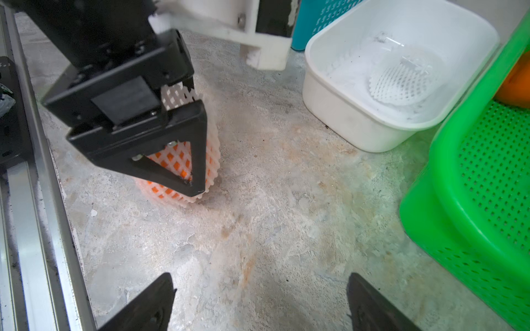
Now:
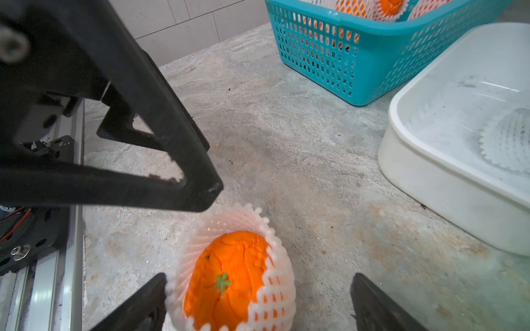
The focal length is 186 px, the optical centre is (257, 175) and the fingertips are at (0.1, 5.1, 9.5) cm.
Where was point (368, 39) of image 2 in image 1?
out of view
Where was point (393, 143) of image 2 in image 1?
[307, 76]
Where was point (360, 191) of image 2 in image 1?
[287, 116]
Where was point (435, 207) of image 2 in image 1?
[333, 126]
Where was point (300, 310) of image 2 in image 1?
[236, 189]
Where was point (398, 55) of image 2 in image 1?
[323, 4]
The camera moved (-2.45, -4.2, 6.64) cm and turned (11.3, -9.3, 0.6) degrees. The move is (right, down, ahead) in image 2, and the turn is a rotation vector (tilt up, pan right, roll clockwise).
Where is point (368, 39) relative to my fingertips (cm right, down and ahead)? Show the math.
In image 1: out of view, so can't triangulate
Depth by eye ≈ 18.9 cm
Right of the camera ≈ 11.4 cm
Down from the camera ≈ -12.9 cm
From the fingertips = (right, down, depth) - fingertips = (11.4, -12.9, 18.9) - (0.1, 5.1, 9.5) = (11.3, -18.0, 9.4) cm
Between the fingers? no
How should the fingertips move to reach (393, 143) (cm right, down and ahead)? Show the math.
In image 1: (307, 76)
Lens distortion: small
With the camera's turn undone = (307, 76) rotated by (-11.3, 9.3, -0.6) degrees = (335, 114)
Parallax in x = 335 - 393 = -58 px
Pixels from centre = 335 - 257 = 78 px
Depth = (focal length * move right - pixels from centre * move ahead) / parallax = (186 * (-2.45) - 78 * 6.64) / (-58) = (-455.7 - 517.92) / (-58) = -973.62 / (-58) = 16.8 cm
Right of the camera ≈ 12.4 cm
Down from the camera ≈ -2.7 cm
From the fingertips = (right, down, depth) - fingertips = (12.4, -2.7, 16.8) - (0.1, 5.1, 9.5) = (12.3, -7.8, 7.3) cm
Between the fingers? no
